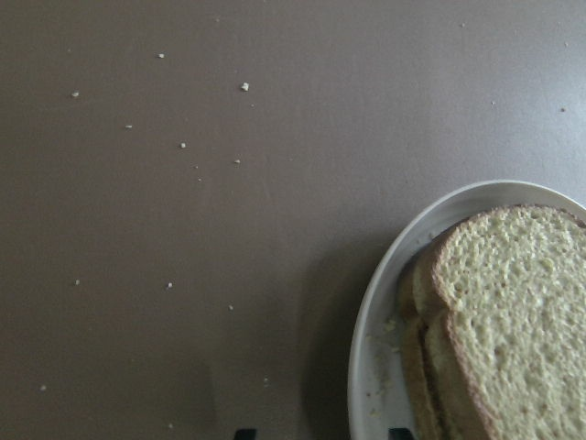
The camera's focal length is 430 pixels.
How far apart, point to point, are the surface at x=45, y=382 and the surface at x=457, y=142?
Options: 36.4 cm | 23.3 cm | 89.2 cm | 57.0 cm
23.3 cm

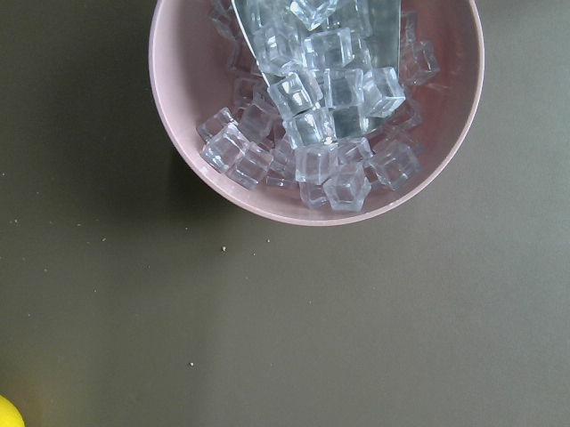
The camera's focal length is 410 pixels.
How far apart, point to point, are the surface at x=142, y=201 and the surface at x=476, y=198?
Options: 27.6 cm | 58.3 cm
27.6 cm

